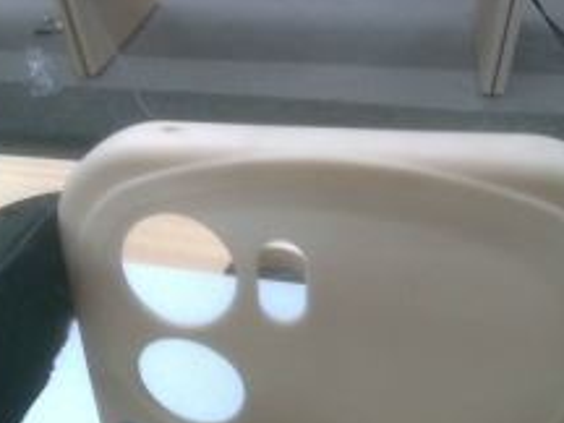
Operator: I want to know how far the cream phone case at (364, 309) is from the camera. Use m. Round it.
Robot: 0.07 metres.
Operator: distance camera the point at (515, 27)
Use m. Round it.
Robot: 1.39 metres.
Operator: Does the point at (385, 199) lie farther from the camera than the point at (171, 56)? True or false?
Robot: False.
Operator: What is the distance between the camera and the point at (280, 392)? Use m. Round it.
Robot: 0.08 metres.
